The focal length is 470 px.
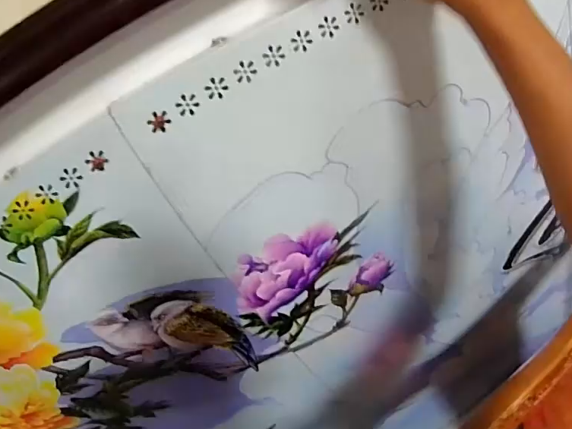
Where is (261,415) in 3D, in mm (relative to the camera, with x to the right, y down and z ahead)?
(-44, 282, 608)

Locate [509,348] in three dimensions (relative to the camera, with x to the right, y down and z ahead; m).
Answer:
(0.440, 0.298, 0.862)

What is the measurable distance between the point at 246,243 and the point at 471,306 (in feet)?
1.434

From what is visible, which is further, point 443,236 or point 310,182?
point 443,236

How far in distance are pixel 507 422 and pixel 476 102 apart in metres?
0.393

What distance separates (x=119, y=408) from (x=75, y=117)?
0.347 m

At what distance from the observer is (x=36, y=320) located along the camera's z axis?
395 mm

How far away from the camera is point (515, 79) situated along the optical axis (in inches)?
11.07

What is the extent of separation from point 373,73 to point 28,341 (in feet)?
1.394

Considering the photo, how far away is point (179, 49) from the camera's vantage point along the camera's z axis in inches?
13.17

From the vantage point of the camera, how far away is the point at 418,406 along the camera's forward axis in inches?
32.62

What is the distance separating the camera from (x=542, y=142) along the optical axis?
284 millimetres

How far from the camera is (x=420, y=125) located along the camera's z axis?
1.476ft

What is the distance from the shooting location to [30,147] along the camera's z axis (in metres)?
0.324

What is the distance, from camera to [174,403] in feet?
1.721

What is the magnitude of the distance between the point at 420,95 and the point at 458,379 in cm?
63.8

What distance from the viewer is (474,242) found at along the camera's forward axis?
0.611 metres

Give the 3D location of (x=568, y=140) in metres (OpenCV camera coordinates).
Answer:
(0.187, -0.043, 0.268)

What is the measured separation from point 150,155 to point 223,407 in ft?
1.179
